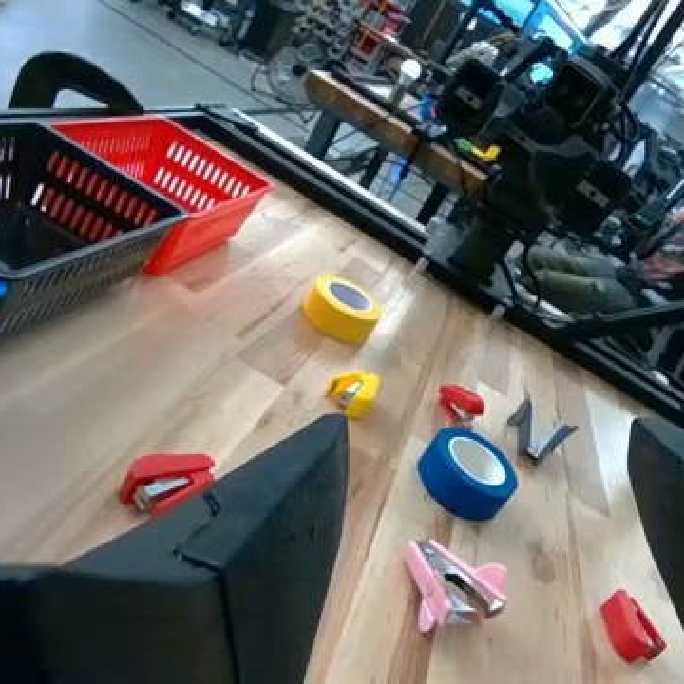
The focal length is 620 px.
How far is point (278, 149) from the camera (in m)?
0.778
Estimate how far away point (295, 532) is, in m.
0.078
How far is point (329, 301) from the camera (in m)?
0.485
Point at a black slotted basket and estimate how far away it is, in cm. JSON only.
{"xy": [57, 225], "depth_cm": 39.0}
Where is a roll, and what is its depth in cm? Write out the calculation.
Pixel: (466, 474)
Opposite edges: (429, 444), (503, 504)
Size in the image = sqrt((503 - 429)**2 + (504 - 444)**2) = 95 px
Actual size ~ 6.1 cm
Depth = focal length * actual size / size in the image = 620 * 6.1 / 95 = 39.8 cm
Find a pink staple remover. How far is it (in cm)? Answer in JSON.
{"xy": [458, 588], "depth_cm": 31.8}
